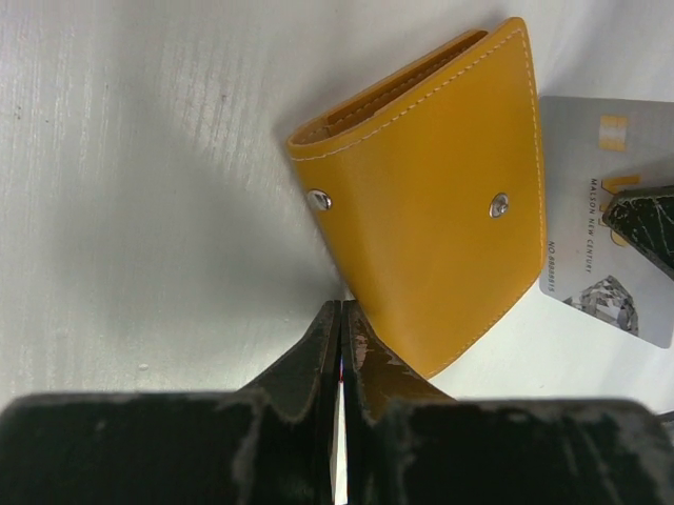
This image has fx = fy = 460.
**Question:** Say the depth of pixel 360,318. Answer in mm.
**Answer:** 121 mm

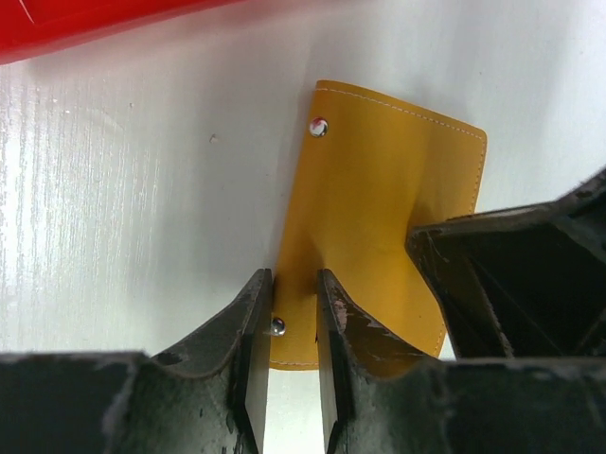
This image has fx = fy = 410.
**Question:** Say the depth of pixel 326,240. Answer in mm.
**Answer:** 151 mm

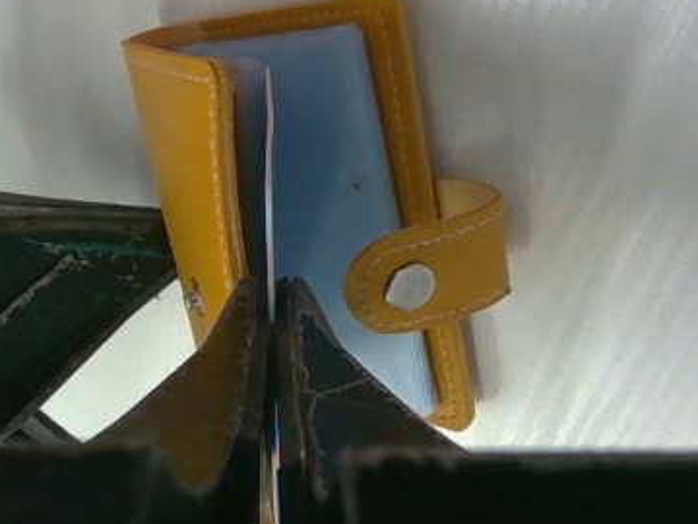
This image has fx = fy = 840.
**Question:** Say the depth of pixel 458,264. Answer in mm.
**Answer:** 162 mm

